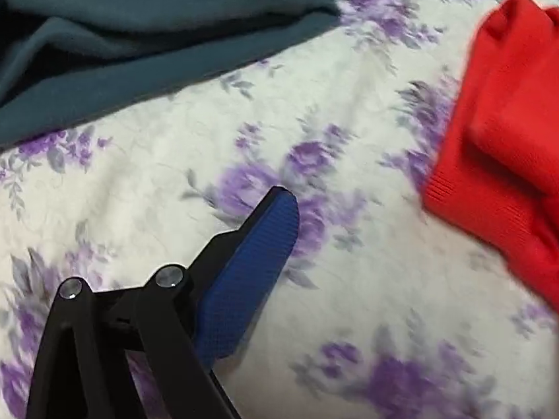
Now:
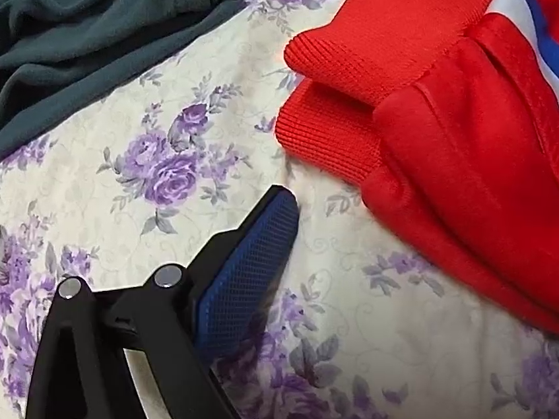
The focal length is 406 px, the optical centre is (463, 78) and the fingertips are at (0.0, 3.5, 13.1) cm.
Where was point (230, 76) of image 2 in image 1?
[343, 115]
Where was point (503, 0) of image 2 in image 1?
out of view
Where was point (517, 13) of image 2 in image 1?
out of view
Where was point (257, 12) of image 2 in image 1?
[366, 42]
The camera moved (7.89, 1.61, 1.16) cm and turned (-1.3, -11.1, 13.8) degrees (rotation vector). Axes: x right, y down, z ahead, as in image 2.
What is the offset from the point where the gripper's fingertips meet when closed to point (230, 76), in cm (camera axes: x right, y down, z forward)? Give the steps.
In image 1: (343, 115)
Lens distortion: too large to triangulate
Estimated depth ≈ 14.0 cm
Right of the camera ≈ -9.1 cm
Down from the camera ≈ -0.1 cm
From the fingertips = (right, down, depth) - fingertips = (-9.1, -0.1, 14.0) - (0.0, 3.5, 13.1) = (-9.1, -3.6, 0.9) cm
Between the fingers? no
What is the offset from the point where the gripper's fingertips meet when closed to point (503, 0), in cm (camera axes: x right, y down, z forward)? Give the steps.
In image 1: out of view, so can't triangulate
Estimated depth ≈ 14.1 cm
Right of the camera = (x - centre x) · depth / focal length = (503 - 463) · 14.1 / 406 = 1.4 cm
Down from the camera = (y - centre y) · depth / focal length = (0 - 78) · 14.1 / 406 = -2.7 cm
From the fingertips = (right, down, depth) - fingertips = (1.4, -2.7, 14.1) - (0.0, 3.5, 13.1) = (1.4, -6.2, 1.0) cm
Between the fingers? no
